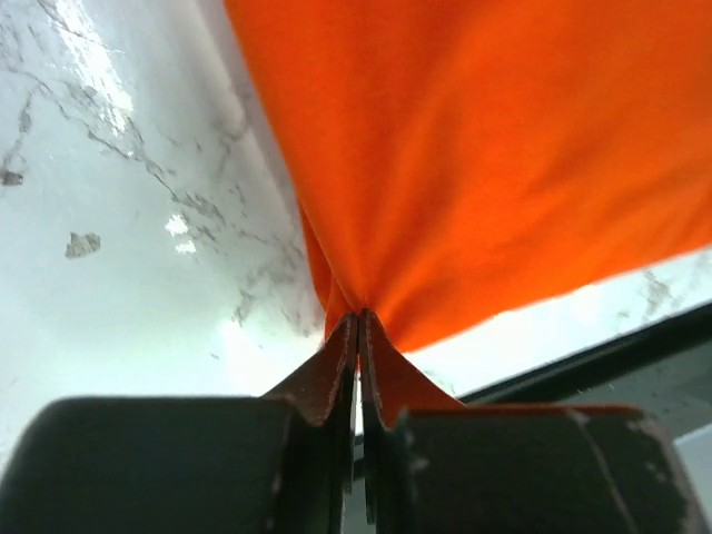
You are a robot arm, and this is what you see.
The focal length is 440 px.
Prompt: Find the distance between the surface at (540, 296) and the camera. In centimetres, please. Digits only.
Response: 18.6

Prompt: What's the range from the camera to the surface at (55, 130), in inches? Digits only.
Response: 4.3

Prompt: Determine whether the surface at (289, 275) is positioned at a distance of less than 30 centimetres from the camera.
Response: Yes

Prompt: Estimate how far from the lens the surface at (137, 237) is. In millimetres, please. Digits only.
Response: 132

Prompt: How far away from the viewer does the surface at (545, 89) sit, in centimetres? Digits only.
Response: 13.4

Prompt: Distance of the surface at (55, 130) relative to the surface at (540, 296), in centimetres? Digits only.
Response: 17.8

